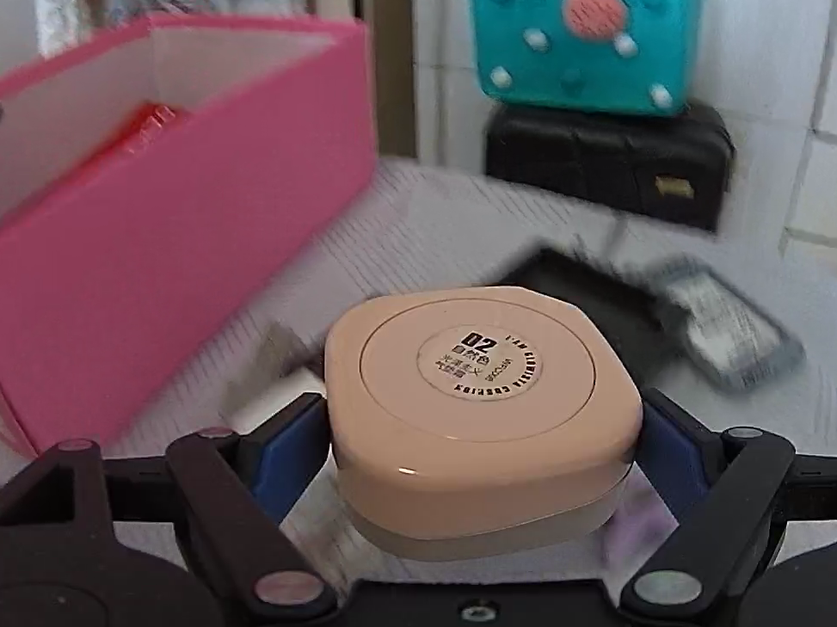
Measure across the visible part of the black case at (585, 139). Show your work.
Actual span: about 34.8 cm
Opposite edges: (490, 118), (731, 173)
Apparent span = sqrt((731 - 490)^2 + (173 - 118)^2) = 247 px
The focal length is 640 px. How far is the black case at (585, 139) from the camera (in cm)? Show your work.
Depth = focal length * actual span / apparent span = 640 * 34.8 / 247 = 90.2 cm
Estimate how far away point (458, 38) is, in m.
1.081
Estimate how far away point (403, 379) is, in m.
0.122
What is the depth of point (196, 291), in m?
0.279
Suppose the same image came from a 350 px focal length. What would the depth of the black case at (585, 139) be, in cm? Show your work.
Depth = focal length * actual span / apparent span = 350 * 34.8 / 247 = 49.3 cm
